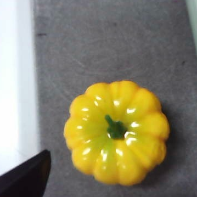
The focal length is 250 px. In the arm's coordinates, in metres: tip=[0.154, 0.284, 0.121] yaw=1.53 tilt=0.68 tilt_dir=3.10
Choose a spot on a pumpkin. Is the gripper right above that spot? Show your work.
Pumpkin: pixel (116, 132)
Where the gripper would land: (129, 163)
Offset right in the picture ≈ -0.009 m
Offset up in the picture ≈ 0.020 m
Picture right, in the arm's axes = (cos(yaw), sin(yaw)) = (cos(1.53), sin(1.53)) = (0.041, 0.999)
Picture up, in the arm's axes = (-sin(yaw), cos(yaw)) = (-0.999, 0.041)
Move = offset right × picture right + offset up × picture up = -0.009 × (0.041, 0.999) + 0.020 × (-0.999, 0.041) = (-0.020, -0.008) m
New position = tip + move = (0.154, 0.284) + (-0.020, -0.008) = (0.134, 0.276) m
Distance to move = √((-0.020)² + (-0.008)²) = 0.022 m
Lined up (within 0.02 m)? 0.022 ≥ 0.02, so no
